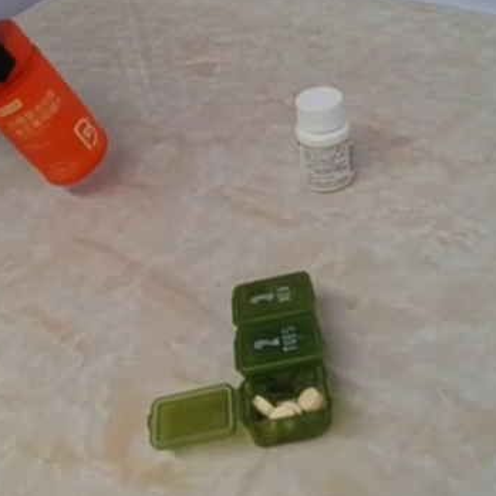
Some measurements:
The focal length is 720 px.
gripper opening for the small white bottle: 1.2 inches.
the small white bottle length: 2.5 inches.
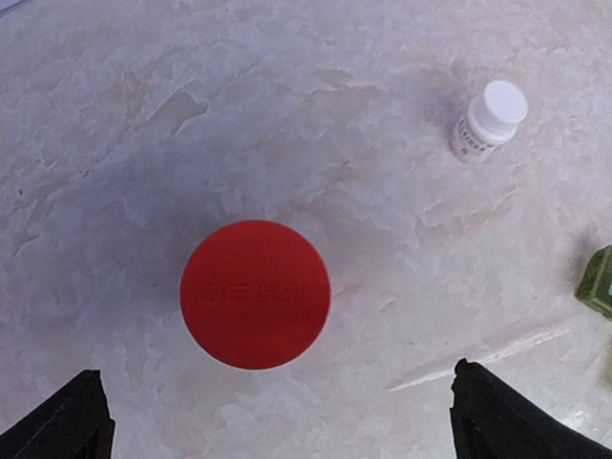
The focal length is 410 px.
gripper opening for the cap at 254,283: 2.0 inches.
